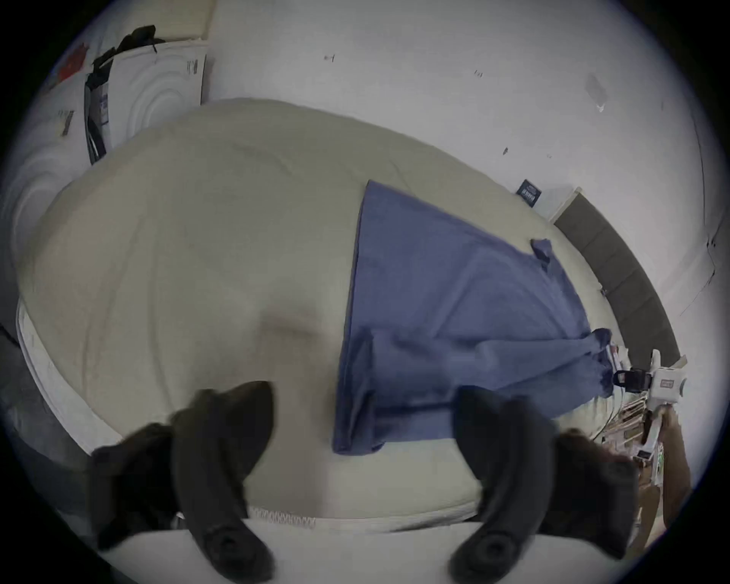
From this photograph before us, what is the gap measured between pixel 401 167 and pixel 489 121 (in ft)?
2.679

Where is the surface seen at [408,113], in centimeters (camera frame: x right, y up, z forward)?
(20.1, 84.6, 77.3)

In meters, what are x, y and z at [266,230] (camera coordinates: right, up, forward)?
(-0.109, 0.069, 0.215)

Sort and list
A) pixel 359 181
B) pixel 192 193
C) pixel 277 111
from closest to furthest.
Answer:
pixel 192 193 → pixel 359 181 → pixel 277 111

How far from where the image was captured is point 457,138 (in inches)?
33.05

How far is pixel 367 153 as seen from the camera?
45.3 cm

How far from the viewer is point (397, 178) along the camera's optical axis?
405 millimetres

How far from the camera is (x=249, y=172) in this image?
10.56 inches

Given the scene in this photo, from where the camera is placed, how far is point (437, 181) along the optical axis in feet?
1.615

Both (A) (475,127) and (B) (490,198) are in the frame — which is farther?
(A) (475,127)

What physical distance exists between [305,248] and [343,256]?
1.64 inches

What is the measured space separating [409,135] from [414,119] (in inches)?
3.33

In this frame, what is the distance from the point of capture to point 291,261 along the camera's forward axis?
0.204 metres

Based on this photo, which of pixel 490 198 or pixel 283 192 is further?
pixel 490 198

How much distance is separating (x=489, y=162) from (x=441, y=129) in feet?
1.081

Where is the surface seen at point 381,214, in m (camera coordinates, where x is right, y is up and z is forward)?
(0.023, 0.112, 0.295)

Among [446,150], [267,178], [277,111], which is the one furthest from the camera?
[446,150]

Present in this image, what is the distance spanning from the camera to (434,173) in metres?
0.528

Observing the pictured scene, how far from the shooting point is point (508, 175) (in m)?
0.943

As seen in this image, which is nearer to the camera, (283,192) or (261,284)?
(261,284)

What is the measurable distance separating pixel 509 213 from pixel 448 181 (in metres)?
0.265

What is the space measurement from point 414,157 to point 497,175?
745 mm

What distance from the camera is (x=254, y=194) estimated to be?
0.794 feet
